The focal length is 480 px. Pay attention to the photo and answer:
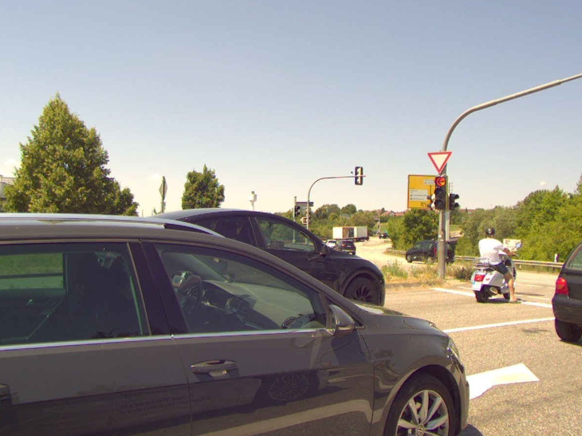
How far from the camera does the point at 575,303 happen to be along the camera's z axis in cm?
672

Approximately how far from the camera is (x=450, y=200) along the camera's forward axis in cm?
1746

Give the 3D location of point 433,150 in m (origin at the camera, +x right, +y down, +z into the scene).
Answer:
(4.98, -2.31, 17.93)

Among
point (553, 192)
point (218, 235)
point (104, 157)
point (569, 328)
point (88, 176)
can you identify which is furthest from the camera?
point (553, 192)

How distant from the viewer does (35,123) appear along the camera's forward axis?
83.1 feet

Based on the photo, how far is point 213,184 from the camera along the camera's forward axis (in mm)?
48049

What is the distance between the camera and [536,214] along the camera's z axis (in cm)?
7180

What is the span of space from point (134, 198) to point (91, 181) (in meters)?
19.5

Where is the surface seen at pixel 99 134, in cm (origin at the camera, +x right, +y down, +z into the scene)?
(-1092, -458, 2646)

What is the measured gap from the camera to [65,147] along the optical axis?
2491 centimetres

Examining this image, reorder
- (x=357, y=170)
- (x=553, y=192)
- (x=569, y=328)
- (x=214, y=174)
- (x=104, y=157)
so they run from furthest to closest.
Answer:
(x=553, y=192) → (x=214, y=174) → (x=357, y=170) → (x=104, y=157) → (x=569, y=328)

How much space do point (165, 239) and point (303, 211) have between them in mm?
35345

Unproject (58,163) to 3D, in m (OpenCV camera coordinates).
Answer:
(-12.46, -2.81, 24.70)

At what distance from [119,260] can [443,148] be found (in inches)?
674

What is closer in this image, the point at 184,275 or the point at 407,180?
the point at 184,275

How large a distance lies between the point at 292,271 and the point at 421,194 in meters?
53.2

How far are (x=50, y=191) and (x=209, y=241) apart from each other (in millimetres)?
25331

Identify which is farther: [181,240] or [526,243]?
[526,243]

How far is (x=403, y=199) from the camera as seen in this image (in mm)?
53322

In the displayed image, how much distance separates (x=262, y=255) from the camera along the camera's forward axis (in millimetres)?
2442

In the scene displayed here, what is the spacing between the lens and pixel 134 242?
79.0 inches

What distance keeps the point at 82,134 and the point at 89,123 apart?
0.84m

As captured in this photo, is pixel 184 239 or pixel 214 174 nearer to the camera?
pixel 184 239
